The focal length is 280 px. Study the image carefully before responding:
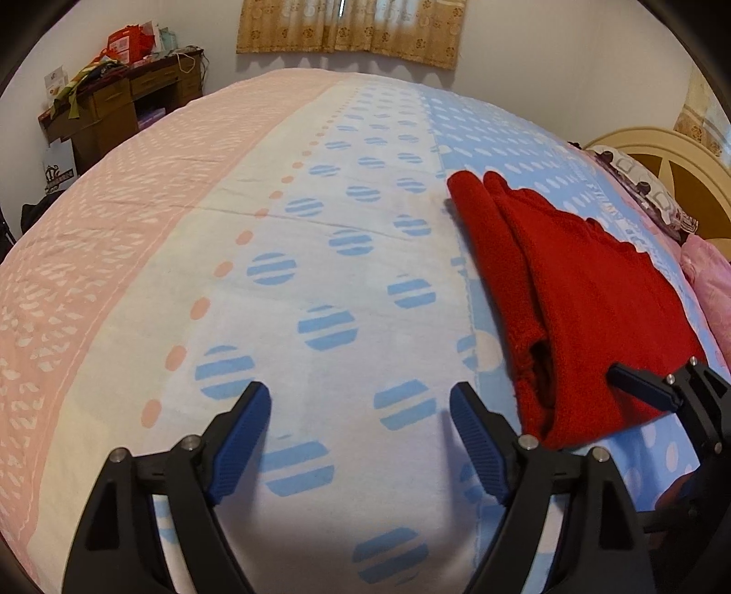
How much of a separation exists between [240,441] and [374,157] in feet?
0.99

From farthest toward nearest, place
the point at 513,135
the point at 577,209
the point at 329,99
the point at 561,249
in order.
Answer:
the point at 513,135
the point at 329,99
the point at 577,209
the point at 561,249

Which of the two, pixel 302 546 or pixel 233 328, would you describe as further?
pixel 233 328

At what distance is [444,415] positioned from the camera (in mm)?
122

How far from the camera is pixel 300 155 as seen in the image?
0.27 m

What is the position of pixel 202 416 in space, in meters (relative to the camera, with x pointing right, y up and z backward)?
(-0.068, -0.046, -0.103)

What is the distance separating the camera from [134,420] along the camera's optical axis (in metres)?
0.09

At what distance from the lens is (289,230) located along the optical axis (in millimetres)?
186

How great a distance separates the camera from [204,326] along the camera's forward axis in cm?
13.0

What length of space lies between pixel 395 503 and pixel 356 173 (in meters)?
0.27

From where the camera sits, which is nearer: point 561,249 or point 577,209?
point 561,249

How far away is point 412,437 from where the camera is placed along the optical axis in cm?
11.3

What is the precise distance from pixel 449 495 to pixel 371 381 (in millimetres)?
65

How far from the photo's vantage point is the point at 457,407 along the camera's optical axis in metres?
0.10

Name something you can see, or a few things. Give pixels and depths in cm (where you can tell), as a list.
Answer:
- bedspread (319, 255): 17.5 cm
- cream headboard (662, 160)
- tan curtain (346, 32)
- pink pillow (707, 283)
- folded red sweater (589, 292): 17.3 cm
- cluttered wooden desk (123, 105)

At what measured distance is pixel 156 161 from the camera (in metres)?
0.24

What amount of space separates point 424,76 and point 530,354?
6.978 ft

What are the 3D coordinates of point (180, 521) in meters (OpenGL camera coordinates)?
(-0.040, -0.047, -0.040)
